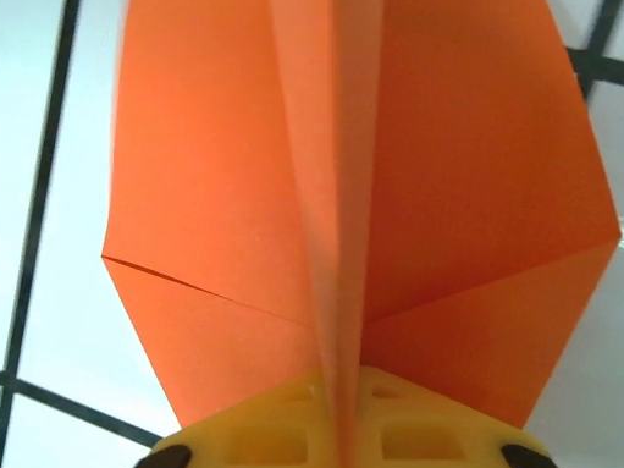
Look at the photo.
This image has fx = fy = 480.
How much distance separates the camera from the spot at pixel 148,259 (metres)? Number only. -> 0.103
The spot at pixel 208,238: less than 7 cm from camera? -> Nope
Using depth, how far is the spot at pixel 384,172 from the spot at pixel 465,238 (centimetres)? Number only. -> 1.9
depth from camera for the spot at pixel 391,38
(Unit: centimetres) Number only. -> 8.3
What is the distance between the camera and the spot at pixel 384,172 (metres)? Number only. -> 0.088
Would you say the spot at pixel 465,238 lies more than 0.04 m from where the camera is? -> Yep
